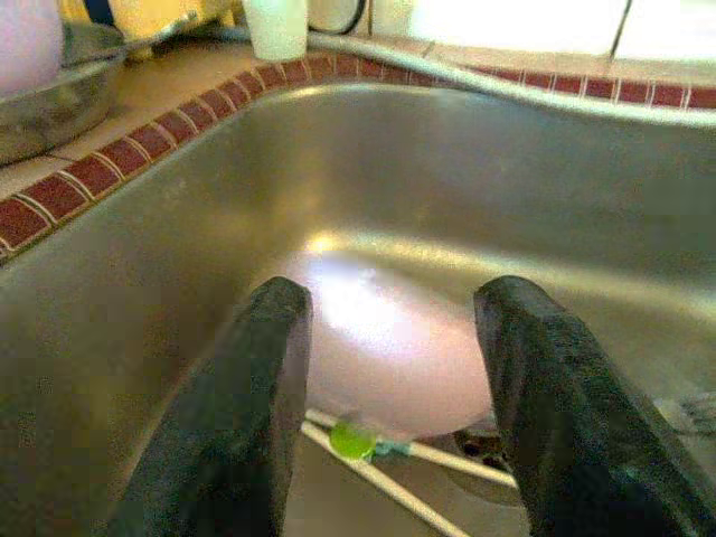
[request] Estimate the distance from the camera to the point at (571, 141). In centimeters, please. Don't use digits.
[reply] twenty-nine centimetres
[request] For this photo, is the point at (130, 111) or the point at (583, 34) closer to the camera?
[reply] the point at (130, 111)
[request] Find the depth of the point at (255, 396). In centimeters, please. Don't use digits.
[reply] six centimetres
[request] Am I right that the point at (39, 210) is closer to the camera than the point at (271, 120), or not?
[reply] yes
[request] What's the depth to the point at (462, 18)? In centimeters, please. Don't use digits.
[reply] thirty-five centimetres
[request] How far is it from the point at (271, 120) over to the point at (571, 141)? In centimeters, please. Don't use digits.
[reply] twenty centimetres
